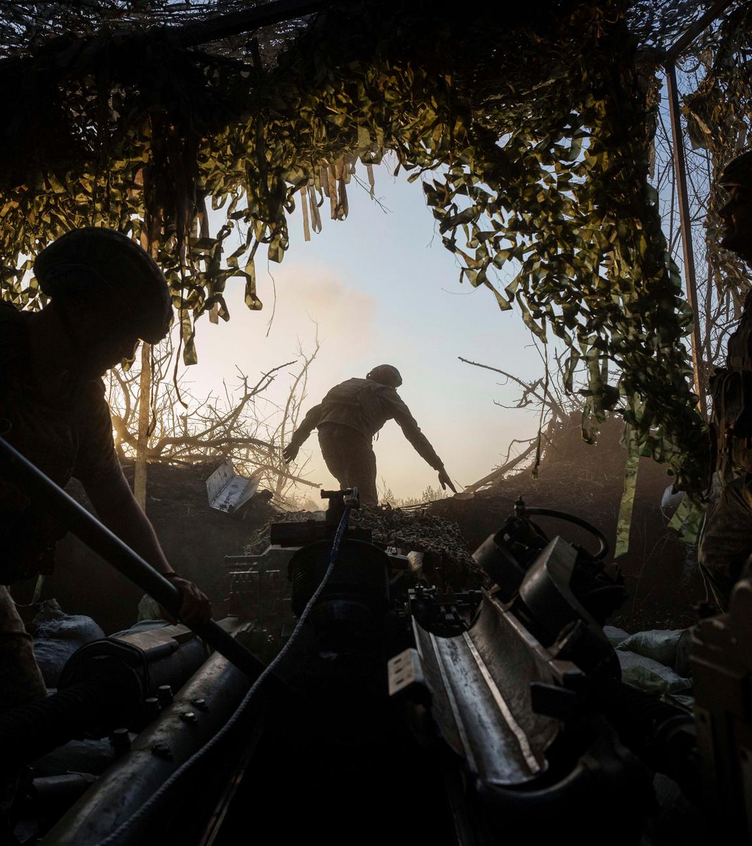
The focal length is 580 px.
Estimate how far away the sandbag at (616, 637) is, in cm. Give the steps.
Endpoints: (606, 625), (621, 643)
Real size ~ 22.7 cm
Apparent size = sqrt((621 - 606)**2 + (643 - 625)**2) = 23 px
Distance from the camera = focal length * real size / apparent size = 580 * 22.7 / 23 = 572.4 cm
